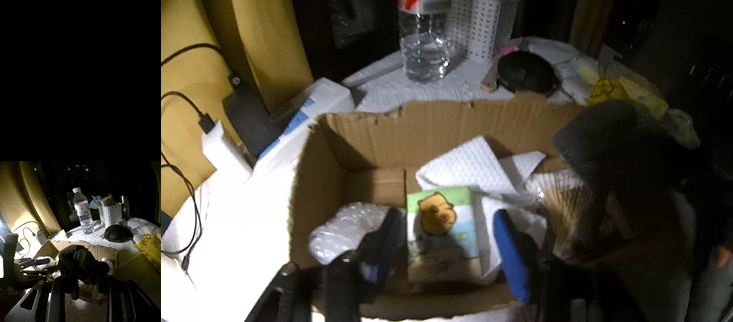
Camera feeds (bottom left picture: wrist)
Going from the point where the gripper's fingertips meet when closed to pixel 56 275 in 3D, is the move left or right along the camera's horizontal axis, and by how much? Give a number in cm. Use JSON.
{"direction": "left", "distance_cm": 7.4}

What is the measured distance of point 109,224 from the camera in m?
0.347

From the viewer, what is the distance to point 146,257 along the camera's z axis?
15.8cm

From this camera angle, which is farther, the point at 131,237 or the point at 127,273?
the point at 131,237

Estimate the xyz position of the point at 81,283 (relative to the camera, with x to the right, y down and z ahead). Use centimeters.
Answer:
(0.2, 9.5, 15.7)

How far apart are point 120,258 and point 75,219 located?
39.0 cm

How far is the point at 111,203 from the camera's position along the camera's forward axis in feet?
0.995

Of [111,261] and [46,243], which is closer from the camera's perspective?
[111,261]

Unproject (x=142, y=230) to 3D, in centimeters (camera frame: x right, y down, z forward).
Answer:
(25.6, -4.7, 23.7)

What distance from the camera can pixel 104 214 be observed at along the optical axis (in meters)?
0.342

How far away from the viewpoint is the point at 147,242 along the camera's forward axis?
16.3 centimetres

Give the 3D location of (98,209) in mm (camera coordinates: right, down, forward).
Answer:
(110, -207, 450)

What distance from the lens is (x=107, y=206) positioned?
295 millimetres

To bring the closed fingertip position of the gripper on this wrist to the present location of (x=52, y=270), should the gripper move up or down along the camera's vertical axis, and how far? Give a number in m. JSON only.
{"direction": "down", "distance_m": 0.035}

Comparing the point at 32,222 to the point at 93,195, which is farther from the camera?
the point at 93,195

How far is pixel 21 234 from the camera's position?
0.354m

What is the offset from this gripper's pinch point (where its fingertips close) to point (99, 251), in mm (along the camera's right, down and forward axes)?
(39, -12, 68)

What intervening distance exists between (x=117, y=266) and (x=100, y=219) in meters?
0.366

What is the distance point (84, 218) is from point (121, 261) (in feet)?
0.750

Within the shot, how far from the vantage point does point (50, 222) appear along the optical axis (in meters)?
0.371

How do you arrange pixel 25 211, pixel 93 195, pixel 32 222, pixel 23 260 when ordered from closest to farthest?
1. pixel 23 260
2. pixel 25 211
3. pixel 32 222
4. pixel 93 195

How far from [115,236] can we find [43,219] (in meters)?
0.339

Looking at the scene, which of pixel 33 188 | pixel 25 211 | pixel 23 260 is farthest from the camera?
pixel 25 211

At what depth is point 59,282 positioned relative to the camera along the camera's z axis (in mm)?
66

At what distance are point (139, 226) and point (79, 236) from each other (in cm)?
28.7

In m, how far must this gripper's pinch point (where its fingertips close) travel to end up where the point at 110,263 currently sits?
0.074

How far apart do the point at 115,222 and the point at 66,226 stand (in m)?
0.291
